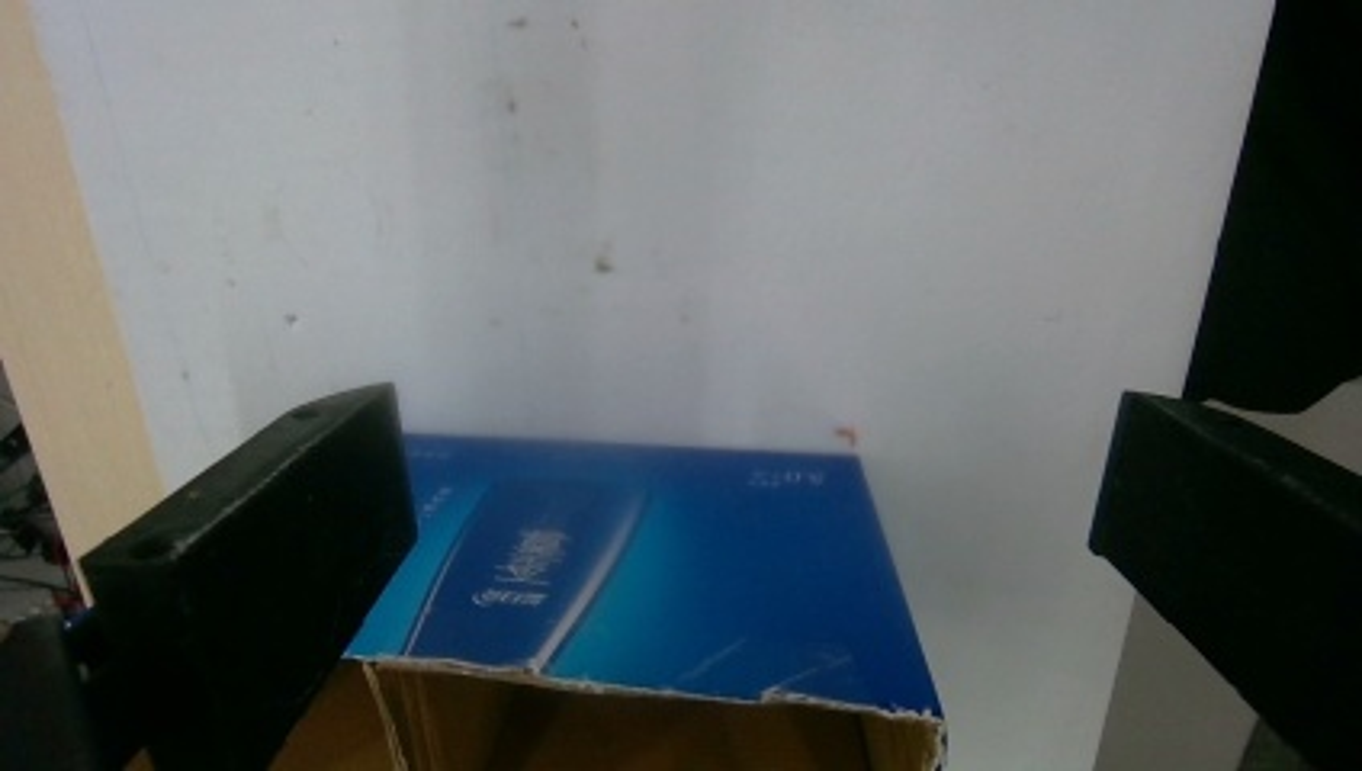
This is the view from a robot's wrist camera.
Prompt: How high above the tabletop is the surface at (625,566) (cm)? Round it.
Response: Its height is 11 centimetres.

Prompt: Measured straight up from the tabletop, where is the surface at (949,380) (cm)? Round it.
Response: It's 0 centimetres up.

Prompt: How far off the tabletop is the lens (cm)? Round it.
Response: It's 30 centimetres up.

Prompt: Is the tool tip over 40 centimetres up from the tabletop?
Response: Nope

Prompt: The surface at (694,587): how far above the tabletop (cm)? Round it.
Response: It's 11 centimetres up.

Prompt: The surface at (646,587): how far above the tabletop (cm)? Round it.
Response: Its height is 12 centimetres.

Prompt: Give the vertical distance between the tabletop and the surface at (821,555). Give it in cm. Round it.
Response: It's 9 centimetres up.

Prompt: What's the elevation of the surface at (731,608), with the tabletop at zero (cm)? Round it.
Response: It's 12 centimetres up.

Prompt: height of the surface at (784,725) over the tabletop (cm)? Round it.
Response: It's 7 centimetres up.

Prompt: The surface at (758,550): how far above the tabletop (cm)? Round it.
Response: It's 9 centimetres up.

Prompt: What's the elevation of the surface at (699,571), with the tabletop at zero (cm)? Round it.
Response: It's 11 centimetres up.

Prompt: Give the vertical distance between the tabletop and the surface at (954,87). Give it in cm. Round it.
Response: Its height is 0 centimetres.

